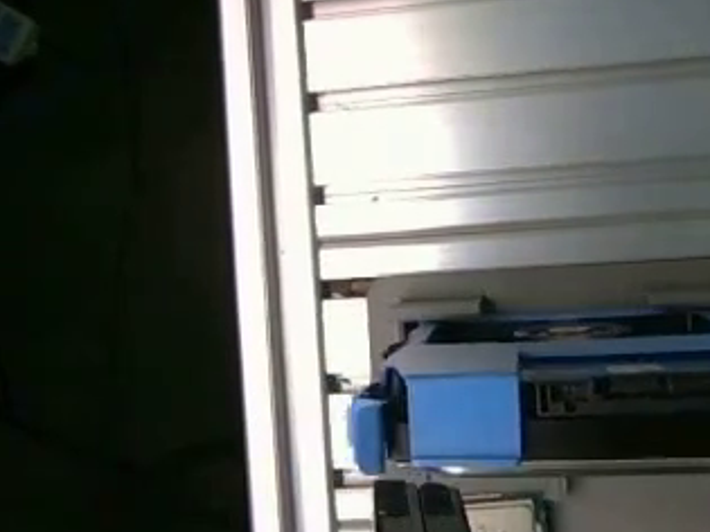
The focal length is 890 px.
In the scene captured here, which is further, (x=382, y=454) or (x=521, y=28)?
(x=521, y=28)

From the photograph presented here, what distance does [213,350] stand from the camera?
1263 mm

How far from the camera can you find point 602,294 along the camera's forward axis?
1.168 feet

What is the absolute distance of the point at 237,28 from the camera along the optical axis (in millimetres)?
377

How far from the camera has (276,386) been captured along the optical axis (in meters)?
0.39

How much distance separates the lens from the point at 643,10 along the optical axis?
13.78 inches

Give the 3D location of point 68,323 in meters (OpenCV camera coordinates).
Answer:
(-0.412, 0.081, 1.293)

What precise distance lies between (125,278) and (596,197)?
39.85 inches

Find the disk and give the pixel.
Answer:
(600,406)

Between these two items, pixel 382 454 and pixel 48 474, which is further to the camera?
pixel 48 474

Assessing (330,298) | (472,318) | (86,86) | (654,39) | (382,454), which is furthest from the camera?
(86,86)

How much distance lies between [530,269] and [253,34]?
0.15m

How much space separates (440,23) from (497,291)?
113mm

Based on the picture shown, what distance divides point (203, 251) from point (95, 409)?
0.912ft

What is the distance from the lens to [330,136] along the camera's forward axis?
376 millimetres

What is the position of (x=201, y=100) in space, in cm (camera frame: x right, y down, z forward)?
(-21.7, -23.5, 124.5)

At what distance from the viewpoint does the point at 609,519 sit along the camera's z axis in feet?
1.18

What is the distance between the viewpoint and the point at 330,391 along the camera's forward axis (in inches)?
15.11
